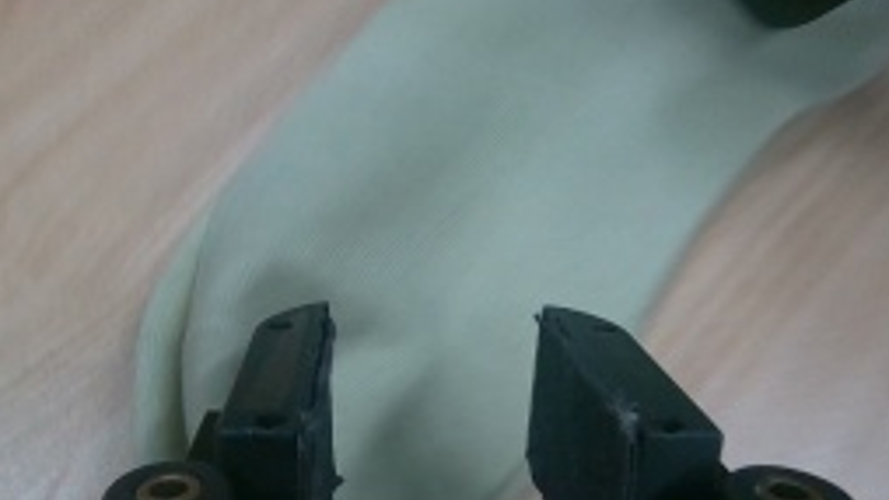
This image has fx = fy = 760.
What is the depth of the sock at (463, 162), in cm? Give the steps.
Actual size ~ 8.2 cm
Endpoints: (341, 53), (638, 320)
Size in the image = sqrt((638 - 341)**2 + (320 - 53)**2) = 399 px
Distance = focal length * actual size / size in the image = 760 * 8.2 / 399 = 15.6 cm
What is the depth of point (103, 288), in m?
0.142
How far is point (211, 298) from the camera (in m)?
0.127
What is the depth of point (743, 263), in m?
0.150
